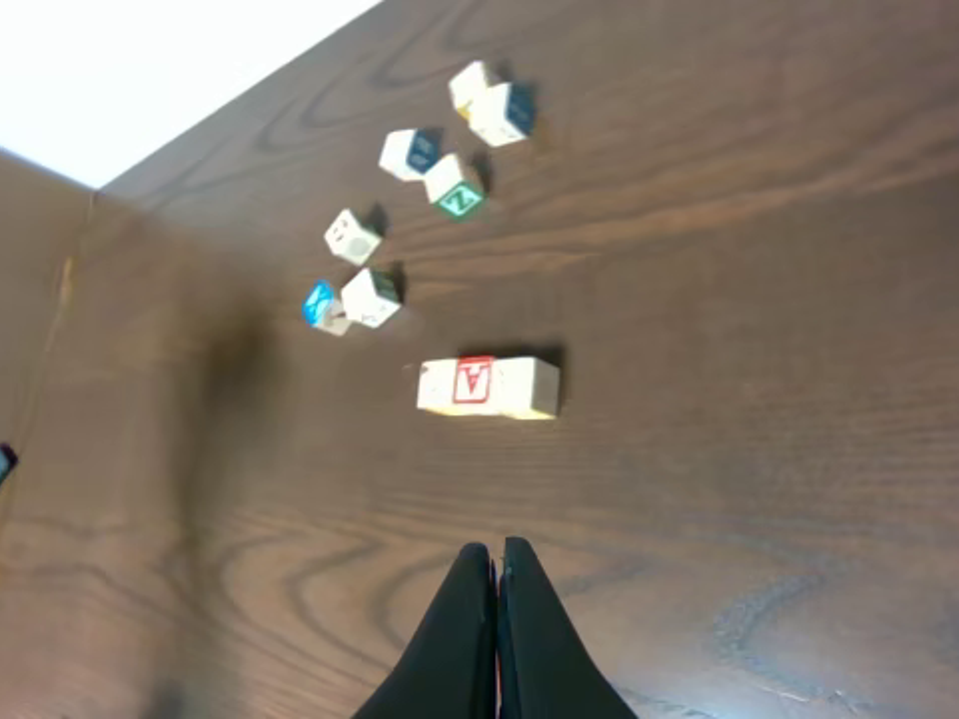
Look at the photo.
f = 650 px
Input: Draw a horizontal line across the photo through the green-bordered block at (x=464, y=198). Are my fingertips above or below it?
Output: Below.
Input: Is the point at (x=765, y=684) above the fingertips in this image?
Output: No.
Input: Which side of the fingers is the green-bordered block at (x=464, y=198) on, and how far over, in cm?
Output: 1.7 cm to the left.
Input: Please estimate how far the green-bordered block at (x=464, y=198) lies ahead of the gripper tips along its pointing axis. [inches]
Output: About 15.8 in.
